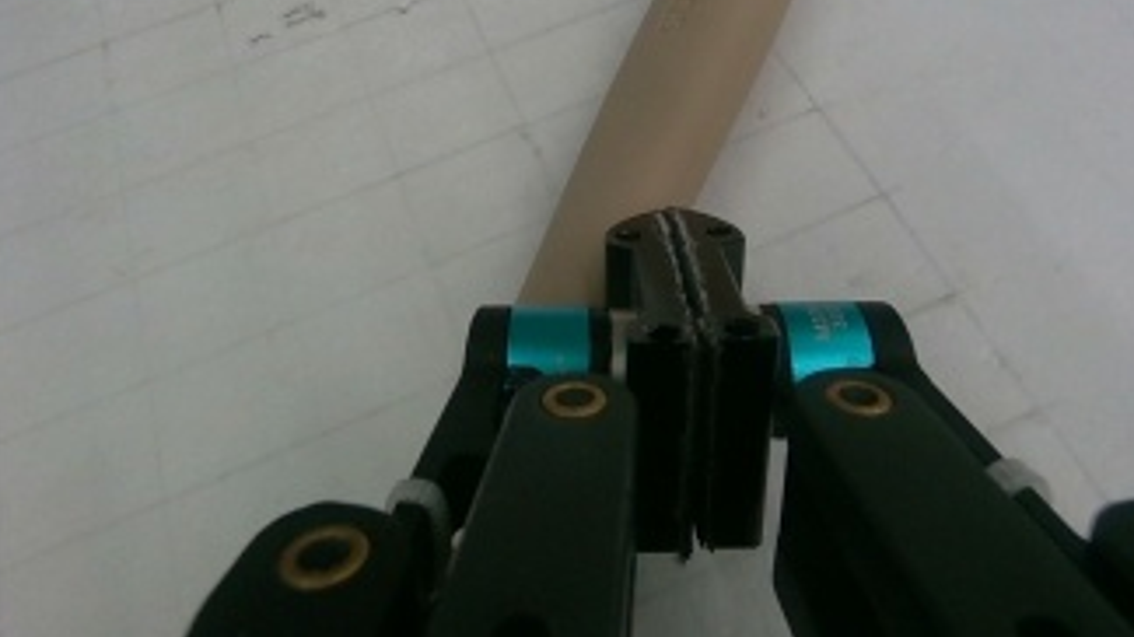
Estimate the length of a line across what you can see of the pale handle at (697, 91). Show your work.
Real size ≈ 1.7 cm
Edge pixels: (628, 57), (738, 111)
Size in pixels = √((738 − 628)² + (111 − 57)²) = 123 px
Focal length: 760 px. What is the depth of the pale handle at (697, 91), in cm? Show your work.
Depth = focal length × real size ÷ size in pixels = 760 × 1.7 ÷ 123 = 10.5 cm
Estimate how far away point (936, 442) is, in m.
0.060
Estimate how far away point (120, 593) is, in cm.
10.4
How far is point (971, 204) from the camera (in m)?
0.121
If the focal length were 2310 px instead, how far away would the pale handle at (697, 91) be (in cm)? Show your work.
Depth = focal length × real size ÷ size in pixels = 2310 × 1.7 ÷ 123 = 31.9 cm
